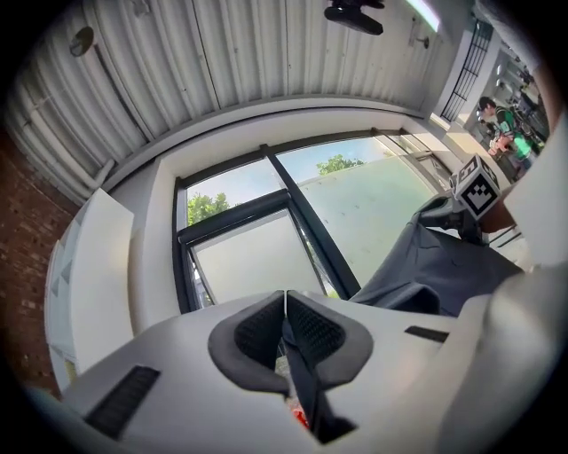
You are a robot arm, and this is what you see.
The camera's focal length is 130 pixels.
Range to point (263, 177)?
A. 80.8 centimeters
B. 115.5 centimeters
B
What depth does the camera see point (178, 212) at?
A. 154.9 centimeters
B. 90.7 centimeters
B
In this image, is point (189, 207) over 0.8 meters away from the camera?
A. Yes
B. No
A
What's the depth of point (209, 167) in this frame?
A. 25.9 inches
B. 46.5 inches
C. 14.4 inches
B
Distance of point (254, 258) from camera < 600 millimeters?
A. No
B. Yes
A
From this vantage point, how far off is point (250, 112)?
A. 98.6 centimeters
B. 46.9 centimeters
A
